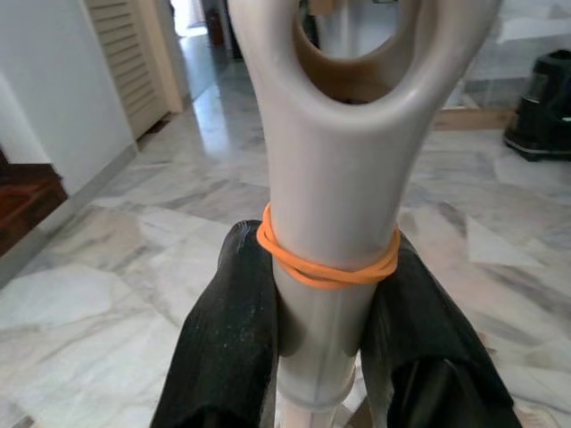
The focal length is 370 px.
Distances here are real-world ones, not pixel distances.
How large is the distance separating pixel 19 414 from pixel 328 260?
1.119m

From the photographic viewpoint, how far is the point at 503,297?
0.982 metres

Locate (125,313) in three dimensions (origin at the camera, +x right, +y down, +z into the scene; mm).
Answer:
(-479, 296, 1068)

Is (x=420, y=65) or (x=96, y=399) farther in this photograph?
(x=96, y=399)

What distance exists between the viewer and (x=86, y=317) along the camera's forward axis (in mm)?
1069

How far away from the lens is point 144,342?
978 millimetres

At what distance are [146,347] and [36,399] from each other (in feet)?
0.868

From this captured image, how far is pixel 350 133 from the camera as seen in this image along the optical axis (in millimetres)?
68

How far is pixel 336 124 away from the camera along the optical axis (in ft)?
0.221

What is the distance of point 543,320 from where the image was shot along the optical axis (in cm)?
91.8

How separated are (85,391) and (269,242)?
1.046m

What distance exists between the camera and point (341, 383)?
10.6 cm

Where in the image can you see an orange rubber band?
(326, 268)

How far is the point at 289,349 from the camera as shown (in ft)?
0.243

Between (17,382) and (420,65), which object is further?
(17,382)

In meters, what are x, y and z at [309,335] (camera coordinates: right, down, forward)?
(0.004, 0.024, 0.070)

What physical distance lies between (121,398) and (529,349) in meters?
0.977

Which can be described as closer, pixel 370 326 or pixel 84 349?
pixel 370 326
